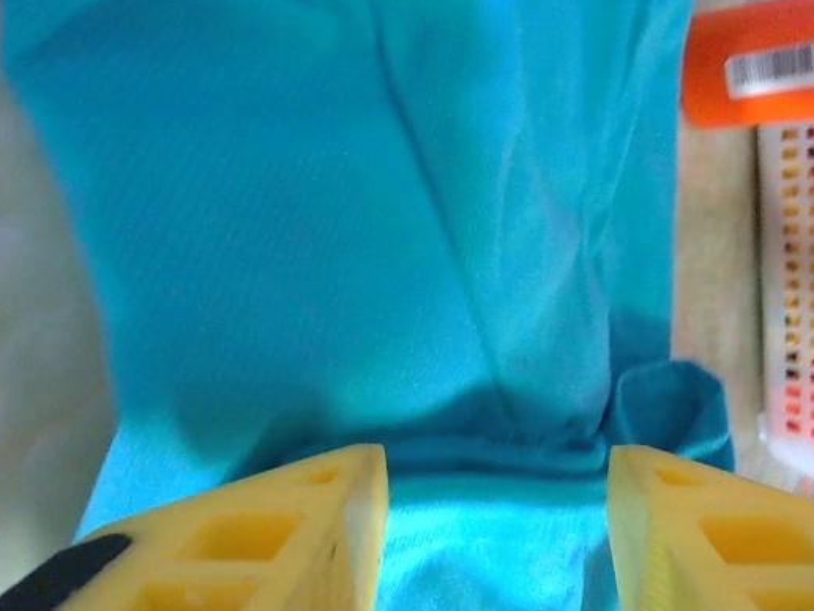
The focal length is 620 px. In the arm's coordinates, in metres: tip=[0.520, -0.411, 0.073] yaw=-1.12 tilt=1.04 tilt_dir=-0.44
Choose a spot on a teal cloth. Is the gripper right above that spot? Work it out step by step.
Teal cloth: pixel (350, 109)
Going straight down, the gripper lands at: (353, 407)
Error right in the image ≈ -0.002 m
Error up in the image ≈ 0.056 m
Image right, in the arm's axes = (cos(yaw), sin(yaw)) = (cos(-1.12), sin(-1.12)) = (0.436, -0.900)
Image up, in the arm's axes = (-sin(yaw), cos(yaw)) = (0.900, 0.436)
Move = error right * image right + error up * image up = -0.002 * (0.436, -0.900) + 0.056 * (0.900, 0.436) = (0.050, 0.026) m
Goal = tip + move = (0.520, -0.411) + (0.050, 0.026) = (0.570, -0.385) m
Length of the move = sqrt(0.050^2 + 0.026^2) = 0.056 m
Lined up (within 0.02 m)? 0.056 >= 0.02, so no
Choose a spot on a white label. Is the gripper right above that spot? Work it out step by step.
White label: pixel (802, 65)
Going straight down, the gripper lands at: (353, 407)
Error right in the image ≈ 0.183 m
Error up in the image ≈ 0.109 m
Image right, in the arm's axes = (cos(yaw), sin(yaw)) = (cos(-1.12), sin(-1.12)) = (0.436, -0.900)
Image up, in the arm's axes = (-sin(yaw), cos(yaw)) = (0.900, 0.436)
Move = error right * image right + error up * image up = 0.183 * (0.436, -0.900) + 0.109 * (0.900, 0.436) = (0.178, -0.117) m
Goal = tip + move = (0.520, -0.411) + (0.178, -0.117) = (0.698, -0.528) m
Length of the move = sqrt(0.178^2 + (-0.117)^2) = 0.213 m
Lined up (within 0.02 m)? 0.213 >= 0.02, so no
